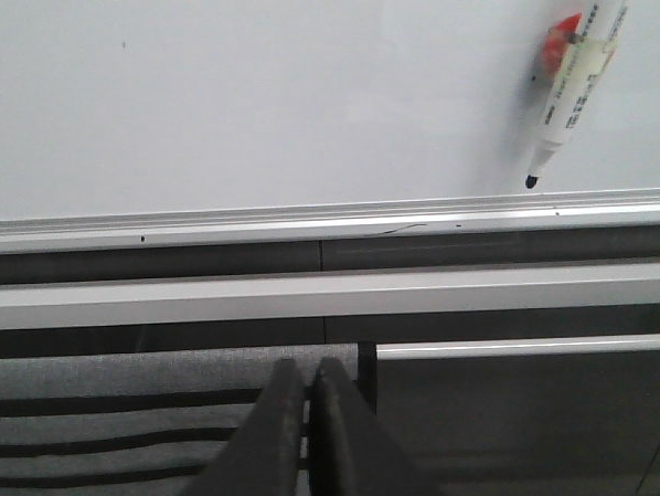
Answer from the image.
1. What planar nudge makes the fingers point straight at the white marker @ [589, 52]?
11.5 centimeters right and 6.6 centimeters up
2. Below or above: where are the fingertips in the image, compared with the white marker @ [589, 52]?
below
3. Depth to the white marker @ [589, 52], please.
21.9 centimeters
